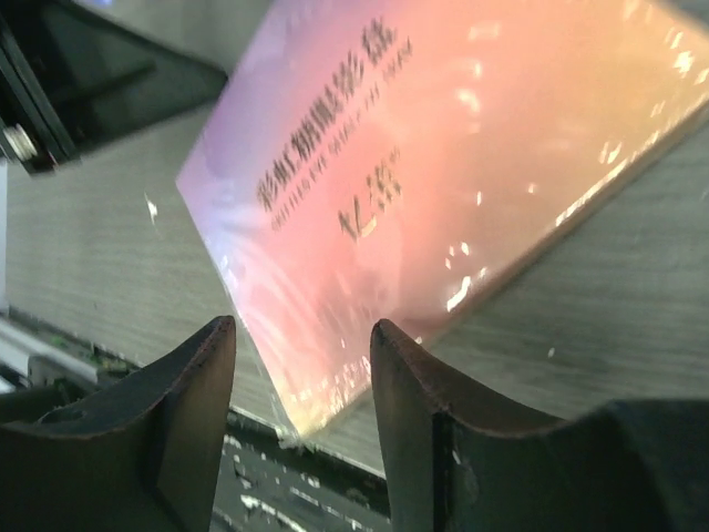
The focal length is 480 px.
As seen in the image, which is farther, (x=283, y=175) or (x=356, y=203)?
(x=283, y=175)

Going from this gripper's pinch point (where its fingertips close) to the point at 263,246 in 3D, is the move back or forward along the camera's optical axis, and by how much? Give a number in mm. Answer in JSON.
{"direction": "forward", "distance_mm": 53}

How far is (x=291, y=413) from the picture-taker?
0.629 ft

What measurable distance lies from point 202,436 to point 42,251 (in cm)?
40.1

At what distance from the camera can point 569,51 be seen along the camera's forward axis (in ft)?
0.42

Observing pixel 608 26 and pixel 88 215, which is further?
pixel 88 215

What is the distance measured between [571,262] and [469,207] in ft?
0.10

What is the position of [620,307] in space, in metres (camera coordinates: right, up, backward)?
(0.069, -0.011, -0.131)

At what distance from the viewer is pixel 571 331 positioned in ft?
0.45

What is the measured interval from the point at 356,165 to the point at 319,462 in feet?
0.40

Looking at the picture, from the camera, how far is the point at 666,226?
4.91 inches

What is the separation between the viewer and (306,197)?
0.610 ft

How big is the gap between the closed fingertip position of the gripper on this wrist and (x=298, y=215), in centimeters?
5.7

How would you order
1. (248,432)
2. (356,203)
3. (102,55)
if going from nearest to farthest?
(356,203)
(102,55)
(248,432)

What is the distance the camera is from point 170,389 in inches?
3.35

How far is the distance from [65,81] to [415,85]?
142 millimetres

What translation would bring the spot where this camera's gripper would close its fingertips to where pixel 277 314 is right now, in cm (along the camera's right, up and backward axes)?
(-1.5, 0.0, -4.7)

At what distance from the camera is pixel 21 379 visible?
443 mm

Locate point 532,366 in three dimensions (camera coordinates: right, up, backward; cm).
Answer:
(5.2, -2.9, -14.5)

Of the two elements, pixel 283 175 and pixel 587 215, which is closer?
pixel 587 215

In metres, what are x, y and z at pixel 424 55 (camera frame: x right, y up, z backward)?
(0.022, 0.066, -0.154)

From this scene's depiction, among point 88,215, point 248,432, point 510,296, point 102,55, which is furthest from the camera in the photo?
point 88,215

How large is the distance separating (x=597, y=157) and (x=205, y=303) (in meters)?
0.19

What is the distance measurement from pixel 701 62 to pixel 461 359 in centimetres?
9.8

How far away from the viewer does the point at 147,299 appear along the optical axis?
11.33 inches

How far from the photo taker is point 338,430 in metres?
0.19

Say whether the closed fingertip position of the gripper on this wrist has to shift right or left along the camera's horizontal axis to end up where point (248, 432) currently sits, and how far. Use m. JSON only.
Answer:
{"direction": "left", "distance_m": 0.034}
